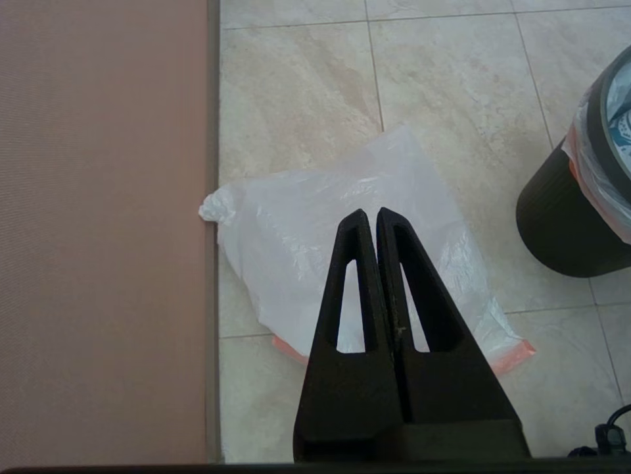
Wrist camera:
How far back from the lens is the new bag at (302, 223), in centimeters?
57.9
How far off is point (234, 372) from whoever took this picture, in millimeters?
663
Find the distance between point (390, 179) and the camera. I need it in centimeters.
63.9
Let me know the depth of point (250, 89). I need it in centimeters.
83.1
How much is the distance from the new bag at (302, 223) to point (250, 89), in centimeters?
37.9
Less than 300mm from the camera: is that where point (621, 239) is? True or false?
False.
